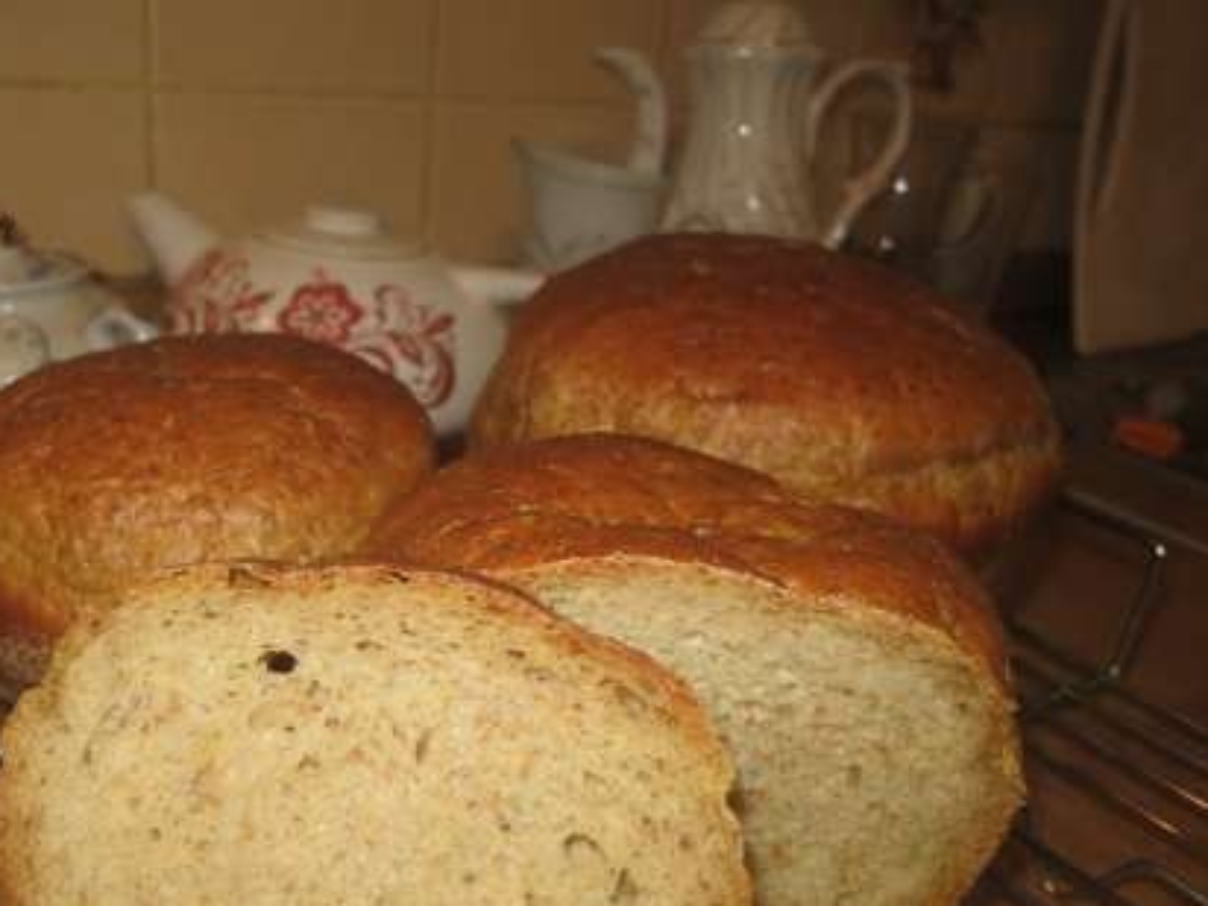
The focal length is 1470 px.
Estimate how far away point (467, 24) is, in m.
0.921
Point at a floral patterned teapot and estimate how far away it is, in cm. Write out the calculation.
Pixel: (341, 294)
Edge pixels: (142, 236), (502, 341)
Size in the image = sqrt((502 - 142)^2 + (341 - 236)^2) = 375 px
True size ≈ 19.0 cm
Depth = focal length * true size / size in the image = 1470 * 19.0 / 375 = 74.5 cm
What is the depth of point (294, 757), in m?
0.413
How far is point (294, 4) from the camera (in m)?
0.865
